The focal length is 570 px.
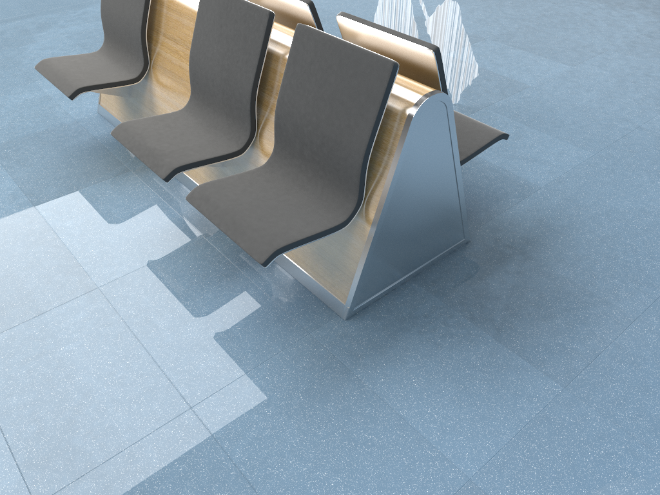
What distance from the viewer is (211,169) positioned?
105 inches

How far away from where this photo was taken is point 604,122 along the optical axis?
11.0 feet

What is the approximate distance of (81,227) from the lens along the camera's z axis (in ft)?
8.50

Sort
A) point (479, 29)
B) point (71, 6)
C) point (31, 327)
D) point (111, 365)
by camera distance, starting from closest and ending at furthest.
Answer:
point (111, 365)
point (31, 327)
point (479, 29)
point (71, 6)

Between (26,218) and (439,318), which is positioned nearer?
(439,318)

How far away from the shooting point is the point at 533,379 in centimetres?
193

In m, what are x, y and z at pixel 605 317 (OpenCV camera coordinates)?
(1.04, 0.26, 2.15)

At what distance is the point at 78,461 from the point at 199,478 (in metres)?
0.37

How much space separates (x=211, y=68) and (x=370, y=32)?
2.50 feet

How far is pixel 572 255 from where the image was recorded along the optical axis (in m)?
2.43

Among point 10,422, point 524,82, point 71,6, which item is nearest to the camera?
point 10,422

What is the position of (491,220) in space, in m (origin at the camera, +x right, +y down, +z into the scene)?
(0.74, -0.13, 2.62)

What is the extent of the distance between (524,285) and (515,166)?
92 centimetres

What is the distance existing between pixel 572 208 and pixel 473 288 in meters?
0.79

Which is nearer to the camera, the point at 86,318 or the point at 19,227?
the point at 86,318

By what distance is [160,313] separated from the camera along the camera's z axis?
2170 millimetres

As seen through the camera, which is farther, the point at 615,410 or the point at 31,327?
the point at 31,327

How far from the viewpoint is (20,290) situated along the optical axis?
2.27 m

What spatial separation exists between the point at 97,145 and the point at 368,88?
194cm

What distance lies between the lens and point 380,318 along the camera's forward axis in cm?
215

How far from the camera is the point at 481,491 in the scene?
5.34 feet

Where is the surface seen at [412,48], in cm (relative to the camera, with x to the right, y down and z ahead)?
(28, -67, 192)

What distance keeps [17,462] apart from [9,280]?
875 millimetres
